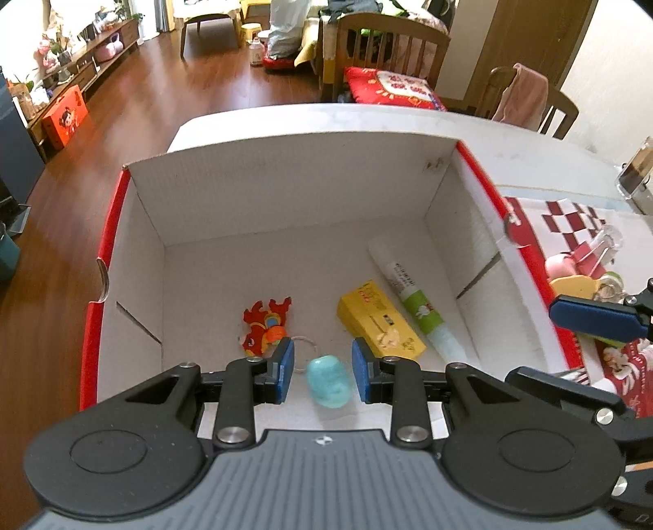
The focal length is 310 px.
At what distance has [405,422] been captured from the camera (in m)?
0.064

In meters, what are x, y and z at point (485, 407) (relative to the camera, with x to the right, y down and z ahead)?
(0.041, 0.034, 0.064)

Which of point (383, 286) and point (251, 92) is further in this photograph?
point (251, 92)

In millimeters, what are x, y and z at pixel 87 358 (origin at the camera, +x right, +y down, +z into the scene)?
(-122, 45, 118)

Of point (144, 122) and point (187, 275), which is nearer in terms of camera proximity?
point (187, 275)

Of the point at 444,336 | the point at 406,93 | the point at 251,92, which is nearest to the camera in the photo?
the point at 444,336

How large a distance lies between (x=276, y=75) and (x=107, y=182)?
1.468 m

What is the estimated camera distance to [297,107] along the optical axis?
422 millimetres

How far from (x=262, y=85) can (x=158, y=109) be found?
0.771 m

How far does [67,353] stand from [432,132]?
4.463 feet

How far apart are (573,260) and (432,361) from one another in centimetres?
23.7

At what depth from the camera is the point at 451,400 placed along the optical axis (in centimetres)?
8.2

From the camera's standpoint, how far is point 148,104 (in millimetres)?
1730

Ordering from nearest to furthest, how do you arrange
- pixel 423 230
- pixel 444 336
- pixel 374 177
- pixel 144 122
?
pixel 444 336 < pixel 374 177 < pixel 423 230 < pixel 144 122

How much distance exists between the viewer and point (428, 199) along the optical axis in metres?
0.291

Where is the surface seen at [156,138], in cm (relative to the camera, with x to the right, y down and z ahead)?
(-100.1, -80.9, 151.6)

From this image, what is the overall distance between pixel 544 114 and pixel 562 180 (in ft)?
2.195

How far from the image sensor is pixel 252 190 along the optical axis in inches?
9.61

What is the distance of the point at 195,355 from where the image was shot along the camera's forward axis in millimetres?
227

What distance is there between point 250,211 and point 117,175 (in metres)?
1.587

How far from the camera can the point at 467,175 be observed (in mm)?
227

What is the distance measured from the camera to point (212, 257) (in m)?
0.272
